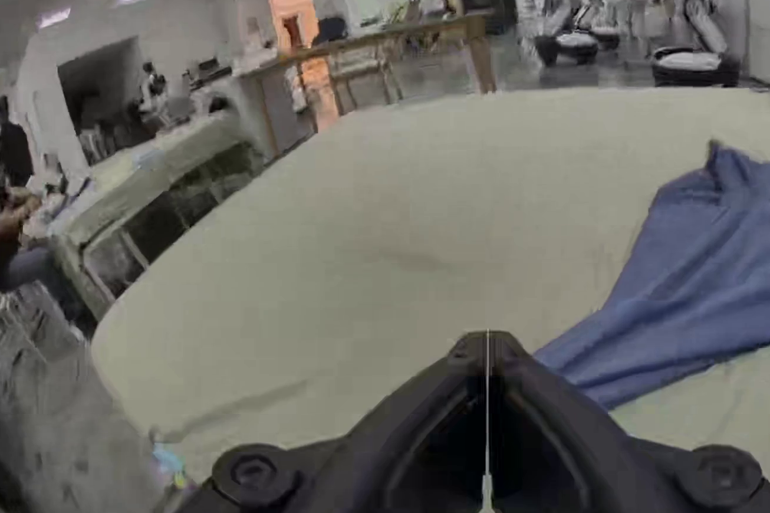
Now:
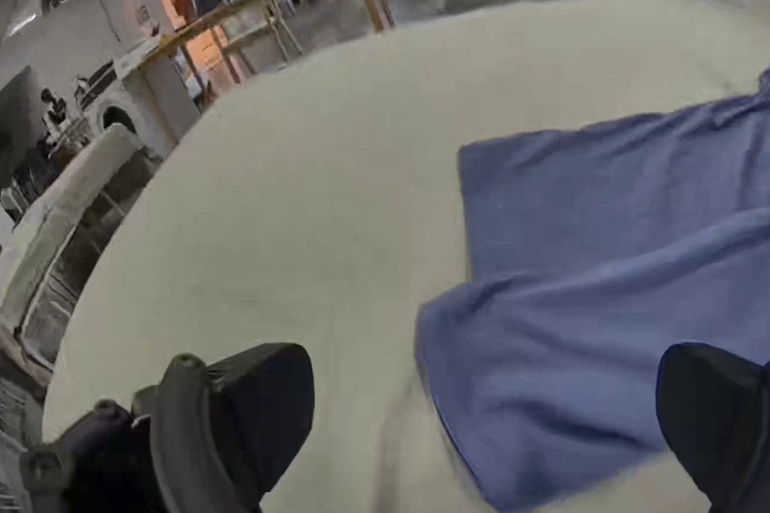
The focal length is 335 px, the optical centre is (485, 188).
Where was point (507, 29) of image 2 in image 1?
[607, 106]
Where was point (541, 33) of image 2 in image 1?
[635, 113]
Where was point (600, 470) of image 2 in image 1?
[667, 373]
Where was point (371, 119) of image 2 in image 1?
[501, 156]
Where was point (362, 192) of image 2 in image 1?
[500, 201]
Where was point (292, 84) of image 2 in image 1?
[421, 119]
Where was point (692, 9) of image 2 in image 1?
[760, 103]
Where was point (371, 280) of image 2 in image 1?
[511, 252]
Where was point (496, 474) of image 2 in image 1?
[599, 367]
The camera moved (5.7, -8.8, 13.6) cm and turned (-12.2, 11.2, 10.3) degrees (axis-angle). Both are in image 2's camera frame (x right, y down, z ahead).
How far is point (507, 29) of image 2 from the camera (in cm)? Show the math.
Same point in image 1: (607, 106)
Lens distortion: too large to triangulate
Depth by eye ~ 69.4 cm
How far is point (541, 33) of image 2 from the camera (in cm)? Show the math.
Same point in image 1: (635, 113)
Lens distortion: too large to triangulate
Depth by eye ~ 64.0 cm
